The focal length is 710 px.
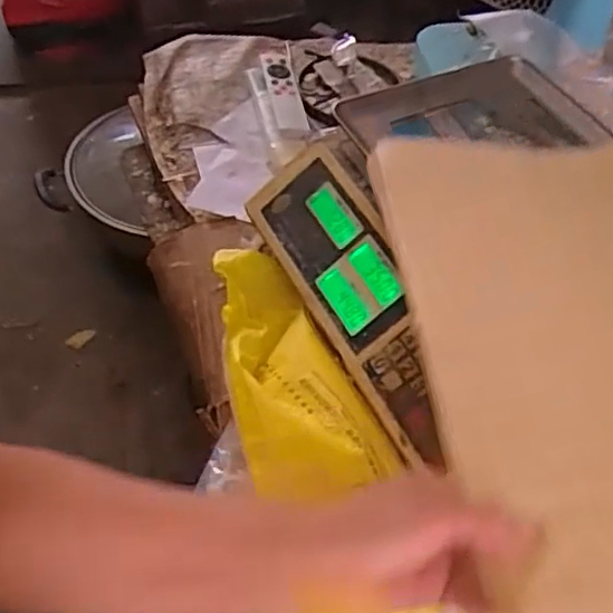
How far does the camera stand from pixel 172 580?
1.159ft

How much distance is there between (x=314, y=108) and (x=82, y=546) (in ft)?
2.056

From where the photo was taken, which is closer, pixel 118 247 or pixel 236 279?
pixel 236 279

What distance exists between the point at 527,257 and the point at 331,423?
0.185 meters

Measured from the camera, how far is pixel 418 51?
3.158 ft

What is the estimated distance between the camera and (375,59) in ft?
3.155

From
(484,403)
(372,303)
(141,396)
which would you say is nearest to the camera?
(484,403)

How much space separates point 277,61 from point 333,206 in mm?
351

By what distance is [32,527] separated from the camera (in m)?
0.366

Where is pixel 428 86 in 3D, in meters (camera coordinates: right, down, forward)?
(0.115, -0.209, 0.662)

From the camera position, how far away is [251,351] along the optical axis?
58.5 centimetres

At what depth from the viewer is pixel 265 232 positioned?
2.166 ft

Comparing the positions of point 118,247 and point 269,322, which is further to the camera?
point 118,247

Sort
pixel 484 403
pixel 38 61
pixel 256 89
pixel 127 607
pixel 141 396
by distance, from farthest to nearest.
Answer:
1. pixel 38 61
2. pixel 141 396
3. pixel 256 89
4. pixel 484 403
5. pixel 127 607

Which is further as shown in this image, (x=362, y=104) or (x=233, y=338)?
(x=362, y=104)

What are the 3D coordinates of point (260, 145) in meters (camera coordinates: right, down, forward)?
(-0.053, -0.188, 0.811)

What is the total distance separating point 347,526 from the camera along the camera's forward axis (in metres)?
0.360

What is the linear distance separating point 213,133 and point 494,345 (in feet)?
1.607

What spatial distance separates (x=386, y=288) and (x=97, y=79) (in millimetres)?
1221

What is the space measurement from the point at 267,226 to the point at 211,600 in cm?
37.0

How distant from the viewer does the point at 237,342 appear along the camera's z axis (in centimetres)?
57.9

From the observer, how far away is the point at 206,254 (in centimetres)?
71.4

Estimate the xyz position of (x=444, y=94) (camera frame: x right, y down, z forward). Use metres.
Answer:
(0.131, -0.201, 0.660)
